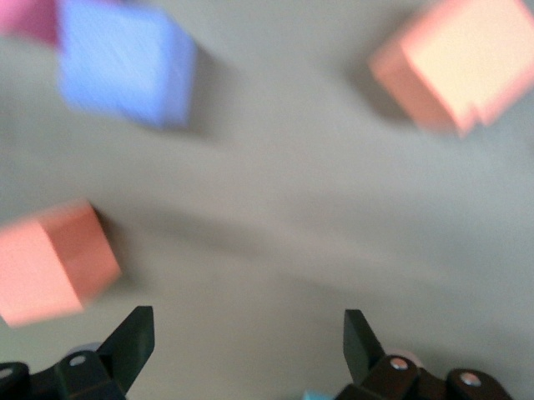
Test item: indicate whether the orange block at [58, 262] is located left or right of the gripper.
left

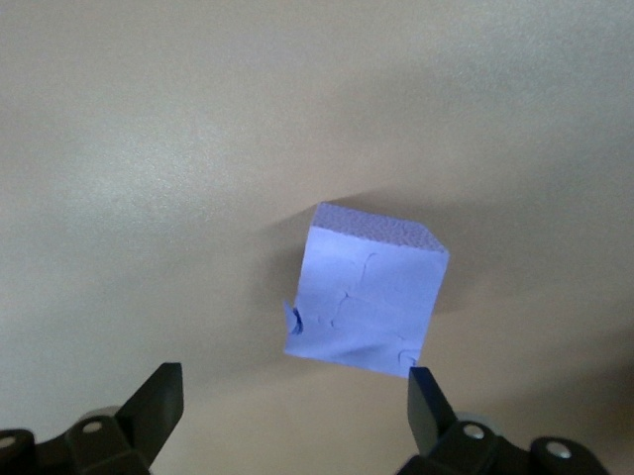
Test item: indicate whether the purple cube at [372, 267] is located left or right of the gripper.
right

